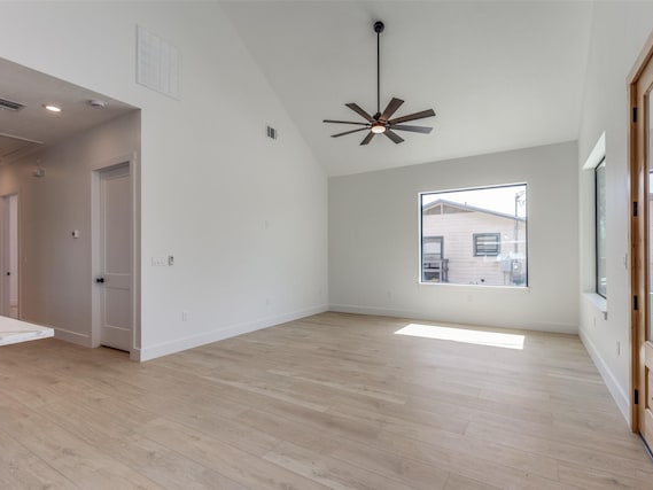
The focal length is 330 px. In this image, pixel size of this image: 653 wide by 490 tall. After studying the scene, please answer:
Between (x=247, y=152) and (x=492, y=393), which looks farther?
(x=247, y=152)

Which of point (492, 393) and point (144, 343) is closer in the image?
point (492, 393)

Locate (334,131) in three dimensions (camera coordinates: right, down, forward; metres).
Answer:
(0.16, -2.17, 6.37)

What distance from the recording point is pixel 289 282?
640 centimetres

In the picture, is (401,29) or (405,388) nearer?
(405,388)

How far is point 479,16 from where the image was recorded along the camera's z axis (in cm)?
398

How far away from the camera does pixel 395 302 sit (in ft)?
21.9

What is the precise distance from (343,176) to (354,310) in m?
2.93

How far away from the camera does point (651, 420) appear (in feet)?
6.84

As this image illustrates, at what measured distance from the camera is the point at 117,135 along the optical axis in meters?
4.27

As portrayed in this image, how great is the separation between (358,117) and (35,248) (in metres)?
5.77

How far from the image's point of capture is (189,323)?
4.53 metres

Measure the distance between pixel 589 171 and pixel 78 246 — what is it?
24.0ft

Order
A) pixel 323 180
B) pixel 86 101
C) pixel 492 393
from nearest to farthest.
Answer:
pixel 492 393
pixel 86 101
pixel 323 180

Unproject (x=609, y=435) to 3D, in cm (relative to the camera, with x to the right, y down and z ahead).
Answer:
(197, 132, 229)

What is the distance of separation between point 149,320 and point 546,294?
584 centimetres

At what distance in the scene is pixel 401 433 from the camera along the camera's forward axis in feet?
7.74

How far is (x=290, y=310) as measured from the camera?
6392mm

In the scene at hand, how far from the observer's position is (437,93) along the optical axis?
16.5 feet

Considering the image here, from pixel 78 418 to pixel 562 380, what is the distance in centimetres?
434

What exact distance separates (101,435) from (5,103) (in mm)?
3824

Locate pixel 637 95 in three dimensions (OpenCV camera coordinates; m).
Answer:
(2.18, -1.04, 2.31)

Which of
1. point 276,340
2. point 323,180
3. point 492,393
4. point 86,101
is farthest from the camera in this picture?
point 323,180
